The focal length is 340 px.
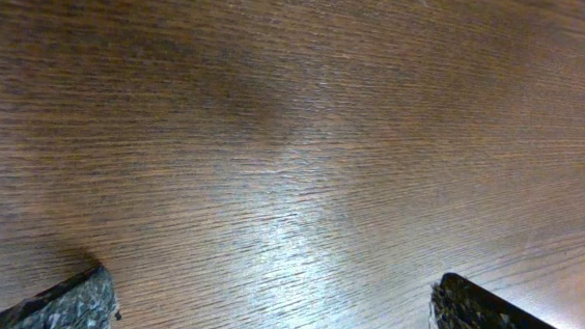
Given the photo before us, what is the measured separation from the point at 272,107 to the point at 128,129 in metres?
0.041

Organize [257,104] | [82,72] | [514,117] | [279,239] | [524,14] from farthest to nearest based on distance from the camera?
1. [514,117]
2. [524,14]
3. [279,239]
4. [257,104]
5. [82,72]

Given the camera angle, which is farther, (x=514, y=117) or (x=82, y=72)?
(x=514, y=117)

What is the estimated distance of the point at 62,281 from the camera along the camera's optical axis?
0.090 metres

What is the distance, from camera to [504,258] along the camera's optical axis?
0.740 ft

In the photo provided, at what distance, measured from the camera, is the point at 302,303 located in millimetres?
143

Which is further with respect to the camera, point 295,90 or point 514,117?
point 514,117

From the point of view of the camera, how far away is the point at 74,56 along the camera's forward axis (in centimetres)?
7.4

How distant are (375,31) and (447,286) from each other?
0.265 feet

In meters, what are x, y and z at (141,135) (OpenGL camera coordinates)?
(-0.040, 0.008, -0.087)

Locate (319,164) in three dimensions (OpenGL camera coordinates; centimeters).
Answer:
(1.0, 0.0, -12.0)

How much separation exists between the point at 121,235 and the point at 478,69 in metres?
0.149

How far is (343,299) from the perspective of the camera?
0.156 m

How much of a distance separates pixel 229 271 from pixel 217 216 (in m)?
0.023

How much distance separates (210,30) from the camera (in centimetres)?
8.7

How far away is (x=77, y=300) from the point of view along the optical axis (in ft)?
0.247

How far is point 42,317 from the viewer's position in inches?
2.53

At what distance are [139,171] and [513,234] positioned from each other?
8.95 inches

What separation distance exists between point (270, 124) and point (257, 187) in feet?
0.070

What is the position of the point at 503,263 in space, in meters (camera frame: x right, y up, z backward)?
(0.141, -0.066, -0.227)

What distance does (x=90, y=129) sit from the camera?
0.081 meters

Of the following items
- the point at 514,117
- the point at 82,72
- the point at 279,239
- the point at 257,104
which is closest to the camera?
the point at 82,72

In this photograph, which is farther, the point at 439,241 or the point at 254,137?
the point at 439,241
